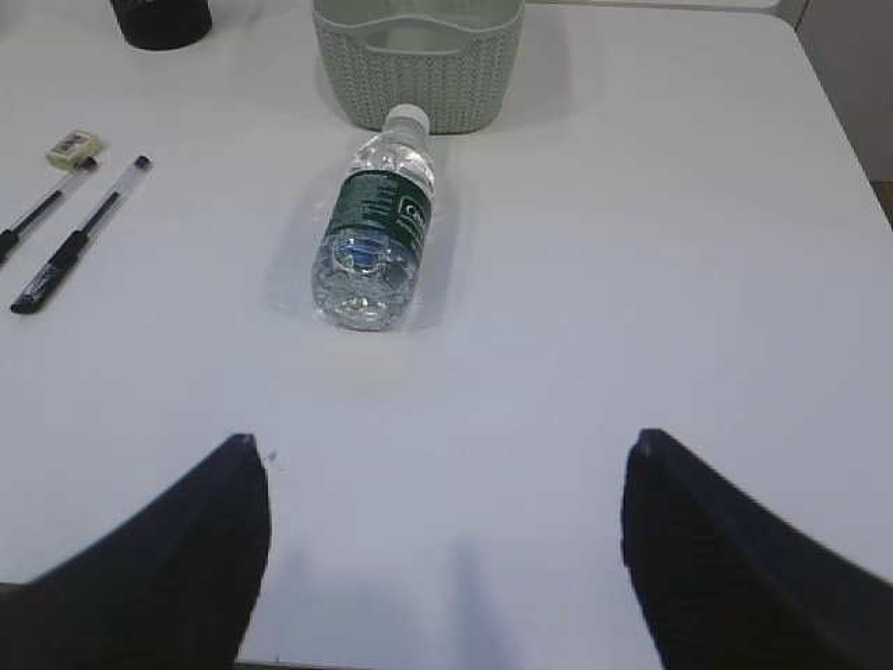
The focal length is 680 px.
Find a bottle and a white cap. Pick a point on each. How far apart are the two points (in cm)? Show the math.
Bottle: at (367, 261), depth: about 38.1 cm
White cap: at (413, 112), depth: about 48.6 cm
Gap across the image: about 11.5 cm
Depth gap = 48.6 - 38.1 = 10.5 cm
Total distance = sqrt(gap across the image^2 + depth gap^2) = sqrt(11.5^2 + 10.5^2) = 15.6 cm
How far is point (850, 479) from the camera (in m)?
0.357
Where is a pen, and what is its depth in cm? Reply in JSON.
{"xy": [57, 268], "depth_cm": 43.7}
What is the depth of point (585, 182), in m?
0.503
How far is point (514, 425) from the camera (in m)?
0.376
